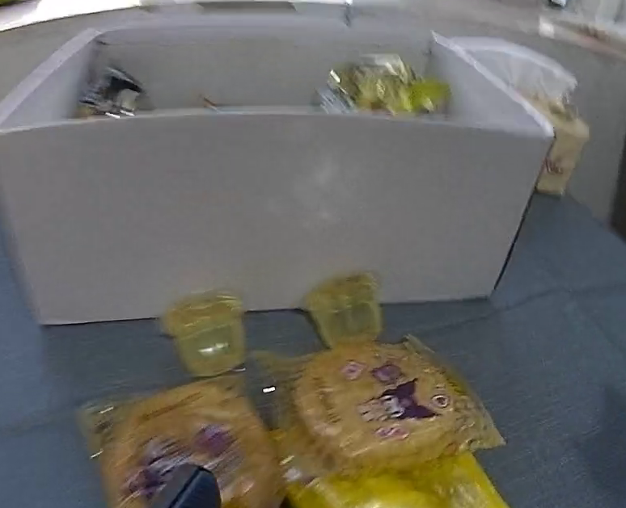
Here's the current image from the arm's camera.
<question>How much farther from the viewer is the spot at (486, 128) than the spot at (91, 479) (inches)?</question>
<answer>1.4 in.</answer>
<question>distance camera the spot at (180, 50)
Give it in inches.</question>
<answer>14.6 in.</answer>
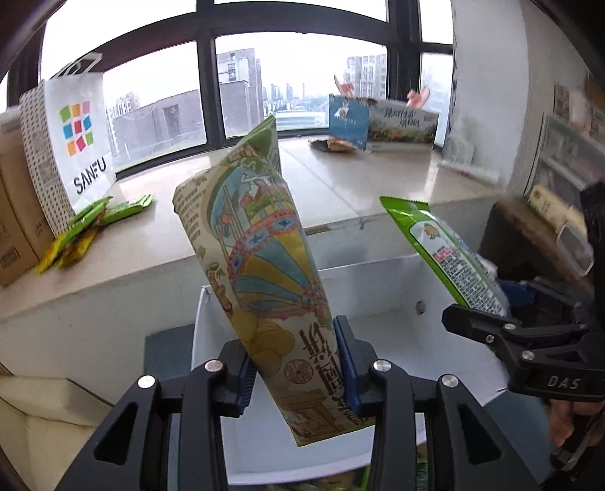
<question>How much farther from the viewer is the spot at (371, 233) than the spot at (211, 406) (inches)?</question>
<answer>11.6 in.</answer>
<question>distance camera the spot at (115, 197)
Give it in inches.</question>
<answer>17.8 in.</answer>
